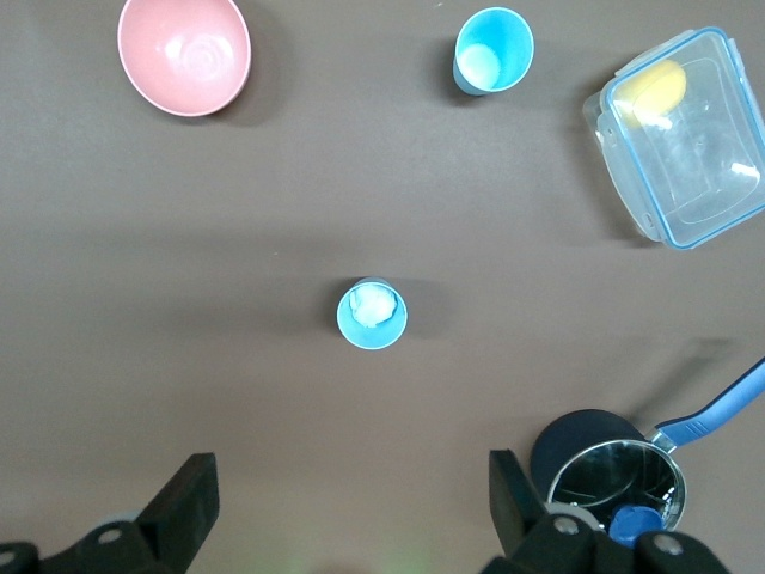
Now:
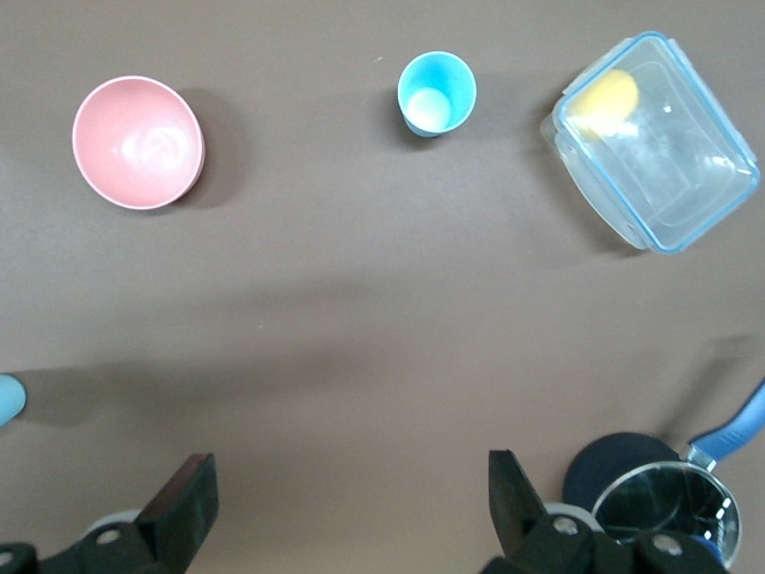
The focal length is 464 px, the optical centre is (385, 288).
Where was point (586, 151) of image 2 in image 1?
[625, 136]
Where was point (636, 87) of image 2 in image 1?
[685, 82]
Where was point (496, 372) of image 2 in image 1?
[493, 334]
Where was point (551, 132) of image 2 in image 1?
[592, 112]
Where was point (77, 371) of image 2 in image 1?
[88, 266]
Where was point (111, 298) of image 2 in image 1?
[132, 200]
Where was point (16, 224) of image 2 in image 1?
[44, 107]
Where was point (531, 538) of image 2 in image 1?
on the gripper
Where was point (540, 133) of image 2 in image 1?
[582, 111]
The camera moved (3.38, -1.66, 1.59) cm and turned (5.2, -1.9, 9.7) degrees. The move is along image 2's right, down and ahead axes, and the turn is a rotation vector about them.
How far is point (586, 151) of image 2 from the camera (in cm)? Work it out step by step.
Same point in image 1: (625, 136)
Lens distortion: small
Without the rotation = (625, 136) rotated by (-5.2, 1.9, -9.7) degrees = (612, 140)
Shift in x = 612 − 586 = 26 px
Pixels from centre = 612 − 385 = 227 px
Depth = (focal length × move right − pixels from centre × move ahead) / shift = (464 × 3.38 − 227 × 1.59) / 26 = (1568.32 − 360.93) / 26 = 1207.39 / 26 = 46.4 cm
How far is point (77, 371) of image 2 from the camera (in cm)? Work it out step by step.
Same point in image 1: (88, 266)
Lens distortion: small
Without the rotation = (88, 266) rotated by (-5.2, 1.9, -9.7) degrees = (112, 356)
Shift in x = 112 − 77 = 35 px
Pixels from centre = 112 − 385 = -273 px
Depth = (focal length × move right − pixels from centre × move ahead) / shift = (464 × 3.38 − (-273) × 1.59) / 35 = (1568.32 − (-434.07)) / 35 = 2002.39 / 35 = 57.2 cm
